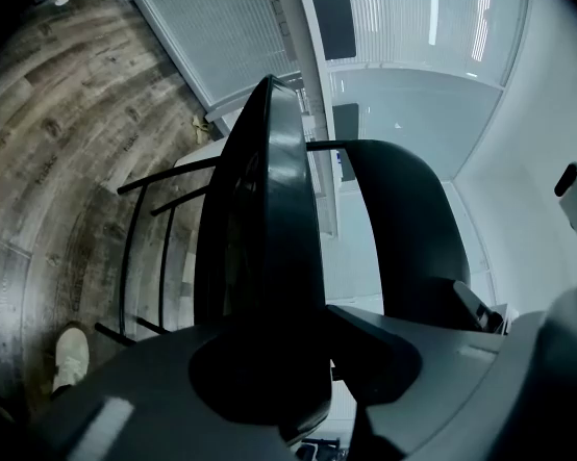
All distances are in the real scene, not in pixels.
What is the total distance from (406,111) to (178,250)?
1.705 metres

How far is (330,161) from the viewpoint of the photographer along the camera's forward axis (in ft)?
2.099

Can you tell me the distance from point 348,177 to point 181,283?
1568 millimetres

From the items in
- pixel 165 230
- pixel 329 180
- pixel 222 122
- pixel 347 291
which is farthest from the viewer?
pixel 347 291

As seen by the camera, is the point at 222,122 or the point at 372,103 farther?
the point at 222,122

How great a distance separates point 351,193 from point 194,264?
1642 millimetres

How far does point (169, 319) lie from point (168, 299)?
9.0cm

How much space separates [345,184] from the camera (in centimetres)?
159.2

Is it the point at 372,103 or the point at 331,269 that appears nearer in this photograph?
the point at 372,103

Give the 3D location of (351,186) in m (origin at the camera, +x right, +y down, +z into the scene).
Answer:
(0.689, -0.487, 1.613)

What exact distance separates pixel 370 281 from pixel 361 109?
1.392 meters

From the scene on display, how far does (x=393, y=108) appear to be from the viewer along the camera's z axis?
820 millimetres

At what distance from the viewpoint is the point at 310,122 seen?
491 mm

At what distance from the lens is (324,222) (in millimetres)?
1511

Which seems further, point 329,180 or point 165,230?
point 329,180

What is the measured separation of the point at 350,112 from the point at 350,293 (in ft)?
4.755

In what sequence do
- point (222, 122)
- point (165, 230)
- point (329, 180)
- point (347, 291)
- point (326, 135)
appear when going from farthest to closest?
point (347, 291) → point (222, 122) → point (329, 180) → point (165, 230) → point (326, 135)

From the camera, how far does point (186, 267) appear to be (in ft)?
2.253

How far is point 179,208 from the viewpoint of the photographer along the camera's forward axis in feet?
2.265

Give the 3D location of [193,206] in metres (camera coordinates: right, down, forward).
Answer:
(-0.513, -0.129, 0.779)

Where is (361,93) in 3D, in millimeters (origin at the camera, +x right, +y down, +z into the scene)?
(460, -904, 763)

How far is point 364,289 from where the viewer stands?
1254 millimetres

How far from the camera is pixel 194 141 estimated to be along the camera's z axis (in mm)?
794
